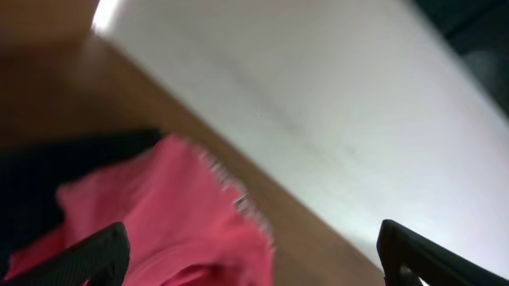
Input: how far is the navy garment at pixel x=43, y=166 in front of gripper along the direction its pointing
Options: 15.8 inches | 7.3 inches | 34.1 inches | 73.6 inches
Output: 7.3 inches
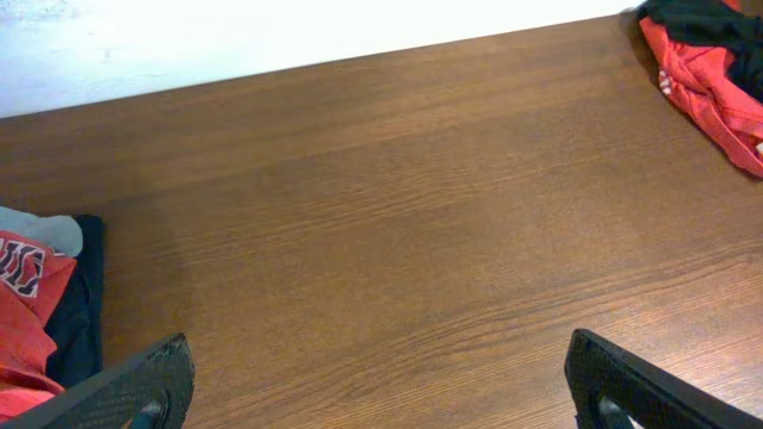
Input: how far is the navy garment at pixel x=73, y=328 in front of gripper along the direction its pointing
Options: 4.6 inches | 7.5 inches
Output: 7.5 inches
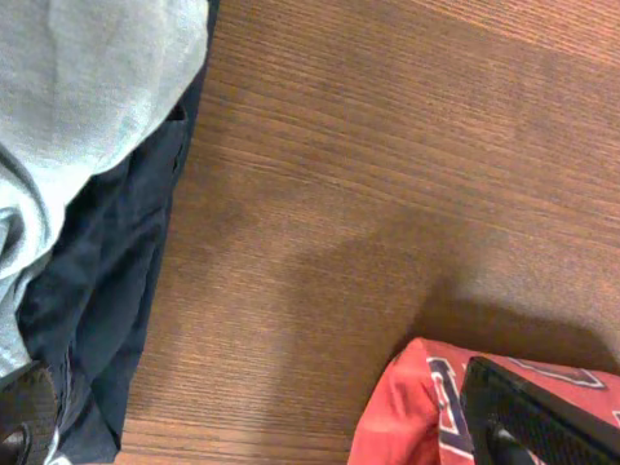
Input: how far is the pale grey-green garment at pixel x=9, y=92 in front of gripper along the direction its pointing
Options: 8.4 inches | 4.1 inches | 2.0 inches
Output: 2.0 inches
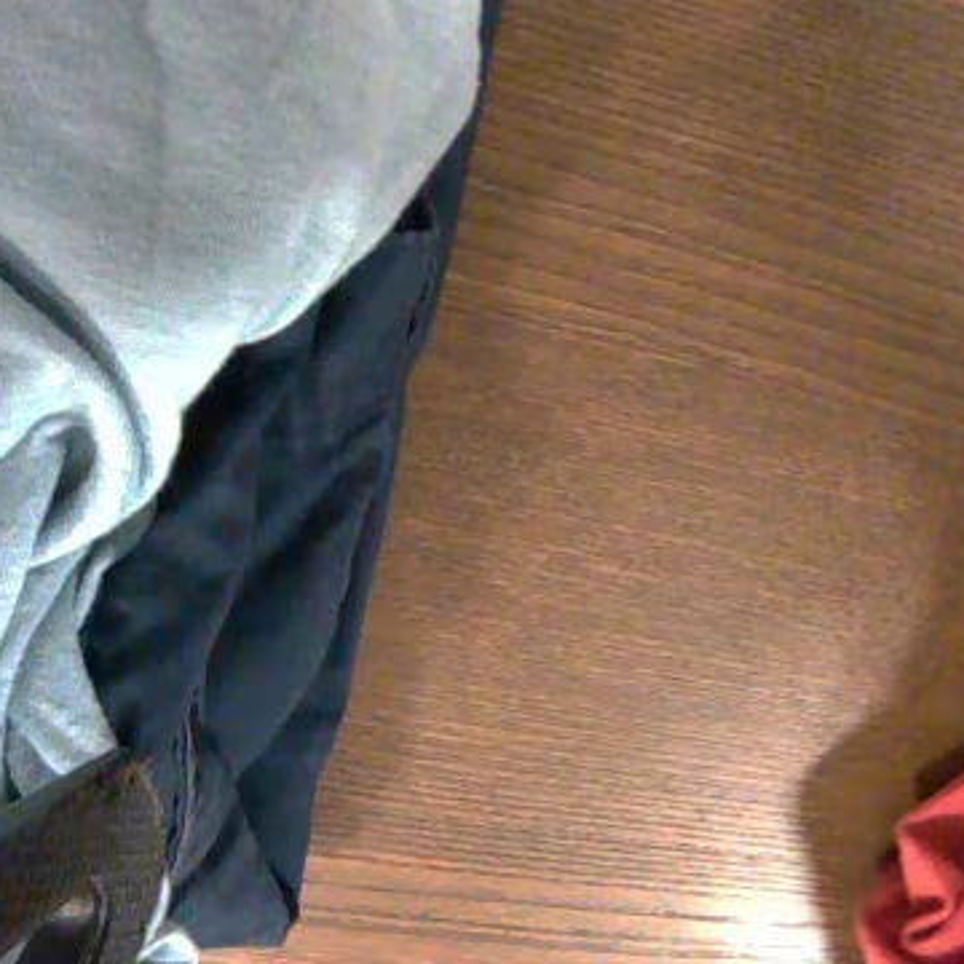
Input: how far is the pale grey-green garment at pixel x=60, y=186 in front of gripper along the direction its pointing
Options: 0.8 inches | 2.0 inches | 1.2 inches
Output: 2.0 inches
